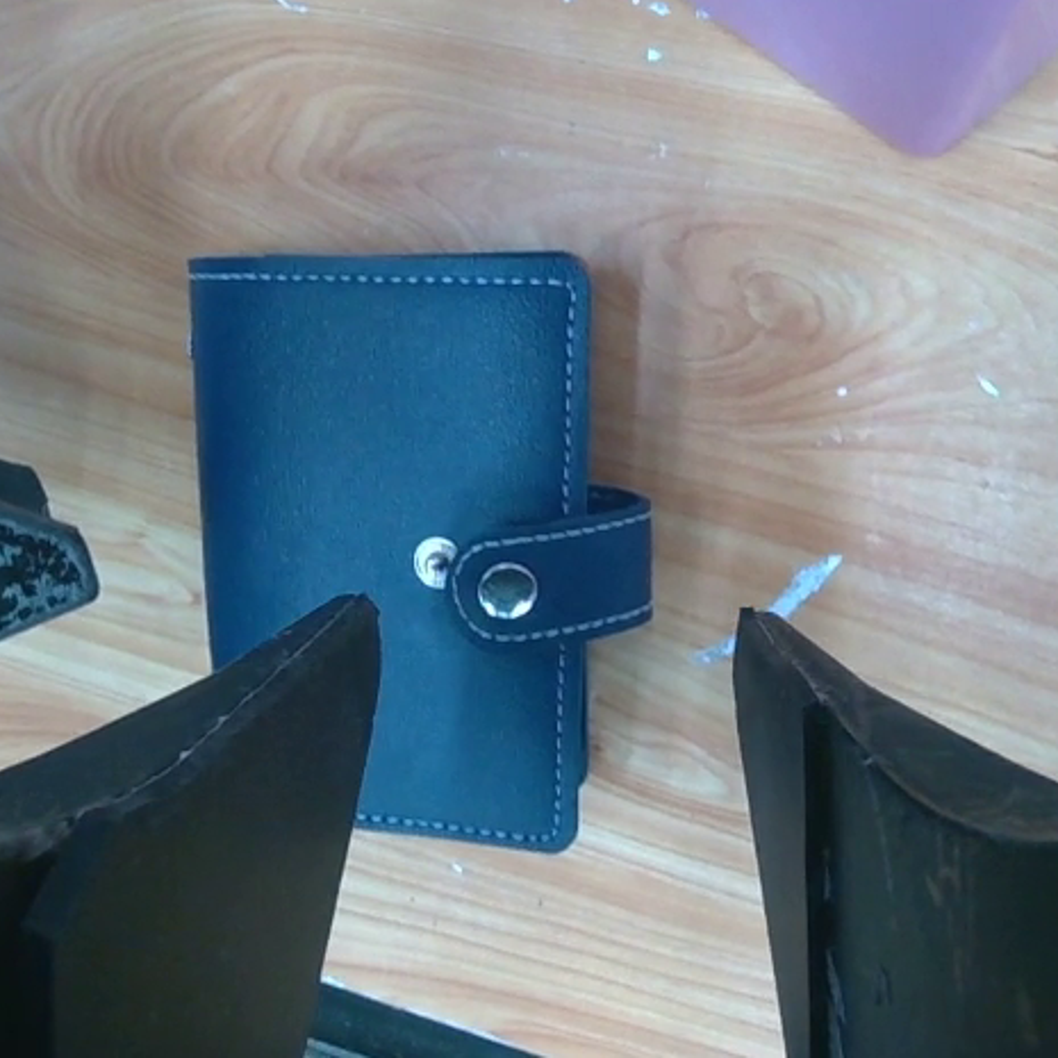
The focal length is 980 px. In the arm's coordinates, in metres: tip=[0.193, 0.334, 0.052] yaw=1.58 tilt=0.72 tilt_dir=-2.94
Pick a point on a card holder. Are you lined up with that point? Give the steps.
Card holder: at (390, 369)
Spot straight below the gripper: (570, 600)
Offset right in the picture ≈ -0.033 m
Offset up in the picture ≈ 0.038 m
Picture right, in the arm's axes = (cos(yaw), sin(yaw)) = (cos(1.58), sin(1.58)) = (-0.009, 1.000)
Picture up, in the arm's axes = (-sin(yaw), cos(yaw)) = (-1.000, -0.009)
Move = offset right * picture right + offset up * picture up = -0.033 * (-0.009, 1.000) + 0.038 * (-1.000, -0.009) = (-0.038, -0.033) m
Goal = tip + move = (0.193, 0.334) + (-0.038, -0.033) = (0.155, 0.301) m
Length of the move = sqrt((-0.038)^2 + (-0.033)^2) = 0.050 m
Lined up (within 0.02 m)? 0.050 >= 0.02, so no
